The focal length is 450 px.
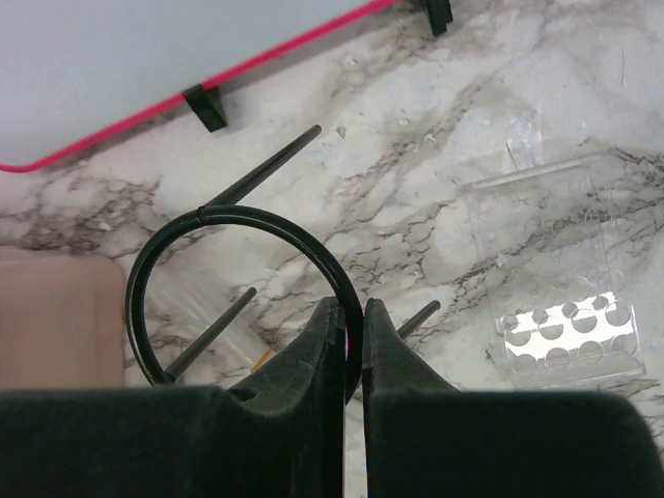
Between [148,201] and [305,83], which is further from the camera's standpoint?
[148,201]

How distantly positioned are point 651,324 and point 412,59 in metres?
0.228

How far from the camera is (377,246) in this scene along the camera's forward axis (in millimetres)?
300

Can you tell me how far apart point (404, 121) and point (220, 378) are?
0.732 ft

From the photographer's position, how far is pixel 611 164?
0.263 m

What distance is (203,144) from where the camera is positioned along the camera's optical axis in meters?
0.317

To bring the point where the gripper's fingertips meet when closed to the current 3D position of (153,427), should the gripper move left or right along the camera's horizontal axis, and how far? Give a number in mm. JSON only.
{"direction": "left", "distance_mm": 22}

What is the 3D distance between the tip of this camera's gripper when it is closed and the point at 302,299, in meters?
0.170

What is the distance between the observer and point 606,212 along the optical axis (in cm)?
26.7

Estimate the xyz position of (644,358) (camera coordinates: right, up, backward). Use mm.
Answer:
(203, -71, -273)

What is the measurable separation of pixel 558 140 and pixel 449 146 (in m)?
0.067

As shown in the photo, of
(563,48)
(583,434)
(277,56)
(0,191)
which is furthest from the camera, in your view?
(0,191)

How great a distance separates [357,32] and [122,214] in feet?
0.677

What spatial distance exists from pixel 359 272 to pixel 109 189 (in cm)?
18.9

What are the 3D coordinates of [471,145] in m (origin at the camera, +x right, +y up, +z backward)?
(0.089, 0.066, -0.280)

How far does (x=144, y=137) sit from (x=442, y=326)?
24.3 cm

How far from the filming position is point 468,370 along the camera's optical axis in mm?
298

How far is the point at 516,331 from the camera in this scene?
11.33 inches

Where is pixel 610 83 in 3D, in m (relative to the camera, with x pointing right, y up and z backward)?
(0.169, 0.101, -0.258)

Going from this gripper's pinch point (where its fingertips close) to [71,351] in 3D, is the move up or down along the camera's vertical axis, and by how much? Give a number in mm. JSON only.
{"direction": "down", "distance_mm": 41}

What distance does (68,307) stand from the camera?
27.5 cm

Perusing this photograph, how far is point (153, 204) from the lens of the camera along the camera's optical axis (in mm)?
330

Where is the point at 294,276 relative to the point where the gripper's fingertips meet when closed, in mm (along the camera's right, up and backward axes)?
(-34, 1, -166)

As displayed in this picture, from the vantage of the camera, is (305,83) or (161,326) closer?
(305,83)

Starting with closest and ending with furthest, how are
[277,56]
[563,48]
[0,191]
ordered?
[563,48], [277,56], [0,191]

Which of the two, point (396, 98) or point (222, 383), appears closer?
point (396, 98)

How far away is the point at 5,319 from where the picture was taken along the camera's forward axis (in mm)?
226
